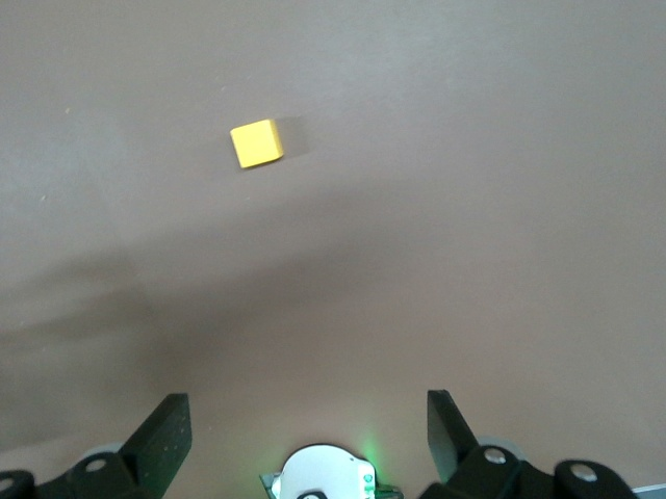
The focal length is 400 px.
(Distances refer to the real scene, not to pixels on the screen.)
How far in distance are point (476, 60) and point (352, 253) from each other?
30.7cm

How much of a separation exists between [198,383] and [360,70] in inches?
21.53

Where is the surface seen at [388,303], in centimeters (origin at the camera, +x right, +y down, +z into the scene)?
(8.2, 8.0, 62.2)

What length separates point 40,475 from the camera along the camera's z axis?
734 mm

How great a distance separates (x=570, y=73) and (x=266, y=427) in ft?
2.328

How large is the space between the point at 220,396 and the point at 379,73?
563 mm

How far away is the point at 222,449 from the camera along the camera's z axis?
0.711m

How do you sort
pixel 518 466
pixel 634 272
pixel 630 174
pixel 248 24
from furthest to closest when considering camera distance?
pixel 634 272 → pixel 630 174 → pixel 248 24 → pixel 518 466

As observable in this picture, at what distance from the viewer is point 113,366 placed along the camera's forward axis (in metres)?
0.664

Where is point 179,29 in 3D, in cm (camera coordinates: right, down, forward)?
(-20.1, -28.5, 51.3)

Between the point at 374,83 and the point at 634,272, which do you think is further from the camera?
the point at 634,272

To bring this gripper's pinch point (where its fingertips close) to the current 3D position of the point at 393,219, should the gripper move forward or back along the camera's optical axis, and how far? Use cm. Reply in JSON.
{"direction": "forward", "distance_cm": 42.0}

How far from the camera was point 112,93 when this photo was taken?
0.537 m

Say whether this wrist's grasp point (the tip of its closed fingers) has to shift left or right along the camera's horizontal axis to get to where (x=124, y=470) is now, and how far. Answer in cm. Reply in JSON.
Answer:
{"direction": "left", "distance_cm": 4.3}

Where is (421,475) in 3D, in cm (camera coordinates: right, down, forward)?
(15.6, 40.5, 72.1)

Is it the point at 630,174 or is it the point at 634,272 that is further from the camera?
the point at 634,272

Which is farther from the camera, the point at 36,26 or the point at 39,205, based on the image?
the point at 39,205

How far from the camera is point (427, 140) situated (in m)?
0.550

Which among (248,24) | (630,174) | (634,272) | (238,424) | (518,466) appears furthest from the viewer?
(238,424)

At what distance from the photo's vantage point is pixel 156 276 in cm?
61.5

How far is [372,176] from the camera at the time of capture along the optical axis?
0.566 meters

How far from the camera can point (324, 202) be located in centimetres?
57.8

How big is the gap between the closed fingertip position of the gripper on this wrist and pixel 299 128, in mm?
448

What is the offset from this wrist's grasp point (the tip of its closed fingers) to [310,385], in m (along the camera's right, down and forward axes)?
(-0.031, 0.163, 0.505)

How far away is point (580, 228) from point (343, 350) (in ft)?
1.310

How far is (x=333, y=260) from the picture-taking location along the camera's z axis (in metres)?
0.603

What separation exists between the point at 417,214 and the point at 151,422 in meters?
0.500
